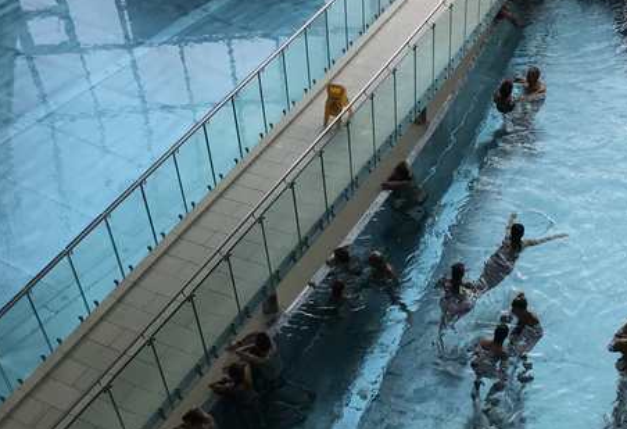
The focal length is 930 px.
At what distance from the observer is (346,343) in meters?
10.1

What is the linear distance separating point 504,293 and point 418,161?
9.23ft

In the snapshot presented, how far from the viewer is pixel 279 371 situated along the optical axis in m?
9.56

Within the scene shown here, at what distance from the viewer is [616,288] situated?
1015 centimetres

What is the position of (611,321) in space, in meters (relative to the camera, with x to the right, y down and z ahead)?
(3.21, 1.15, 9.79)

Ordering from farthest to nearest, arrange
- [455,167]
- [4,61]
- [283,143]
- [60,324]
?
[4,61] → [455,167] → [283,143] → [60,324]

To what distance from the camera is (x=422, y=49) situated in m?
11.2

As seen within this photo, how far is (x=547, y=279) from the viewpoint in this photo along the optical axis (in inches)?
409

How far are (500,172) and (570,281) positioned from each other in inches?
87.0

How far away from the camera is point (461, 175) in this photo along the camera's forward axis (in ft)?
40.2

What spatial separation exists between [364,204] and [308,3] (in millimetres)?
5829

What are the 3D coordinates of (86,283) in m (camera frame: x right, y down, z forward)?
(-2.13, 0.66, 9.06)

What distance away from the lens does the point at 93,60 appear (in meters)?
15.0

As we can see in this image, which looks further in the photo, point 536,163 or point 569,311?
point 536,163

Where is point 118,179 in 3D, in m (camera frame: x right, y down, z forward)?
(-2.47, -0.44, 12.21)

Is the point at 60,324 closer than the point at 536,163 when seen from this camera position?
Yes

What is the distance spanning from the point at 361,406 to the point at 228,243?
7.31ft

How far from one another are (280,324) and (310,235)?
1278 mm

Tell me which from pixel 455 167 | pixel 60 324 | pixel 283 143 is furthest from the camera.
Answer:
pixel 455 167

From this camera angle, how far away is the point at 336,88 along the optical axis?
1025cm

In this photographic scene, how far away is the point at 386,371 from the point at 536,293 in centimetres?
194

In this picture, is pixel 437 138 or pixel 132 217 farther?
pixel 437 138

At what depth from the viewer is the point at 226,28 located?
1563cm
